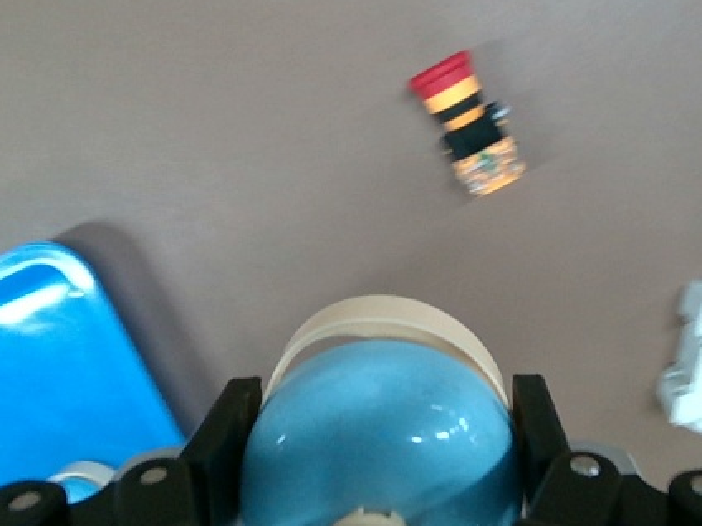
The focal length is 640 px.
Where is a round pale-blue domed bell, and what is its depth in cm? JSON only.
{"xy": [383, 439], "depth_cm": 11.7}
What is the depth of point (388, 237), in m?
0.39
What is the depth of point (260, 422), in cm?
12.8
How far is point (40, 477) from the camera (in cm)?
44.1
